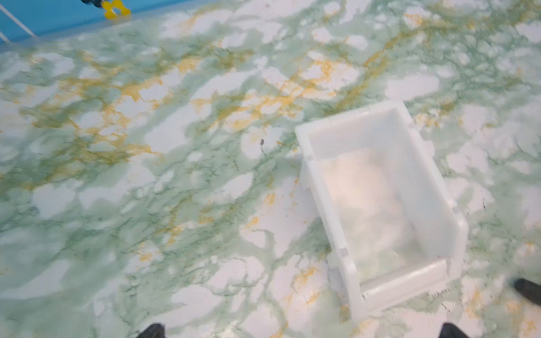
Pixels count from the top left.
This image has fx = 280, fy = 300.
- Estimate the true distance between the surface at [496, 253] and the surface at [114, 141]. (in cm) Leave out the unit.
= 48.0
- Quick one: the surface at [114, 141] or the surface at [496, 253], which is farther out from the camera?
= surface at [114, 141]
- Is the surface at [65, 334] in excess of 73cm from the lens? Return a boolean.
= False
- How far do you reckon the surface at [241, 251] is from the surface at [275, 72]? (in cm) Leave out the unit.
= 23.7
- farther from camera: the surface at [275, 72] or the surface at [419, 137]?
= surface at [275, 72]
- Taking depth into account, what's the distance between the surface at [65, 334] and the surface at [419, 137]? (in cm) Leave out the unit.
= 40.0
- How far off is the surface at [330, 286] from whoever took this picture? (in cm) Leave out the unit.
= 29.2
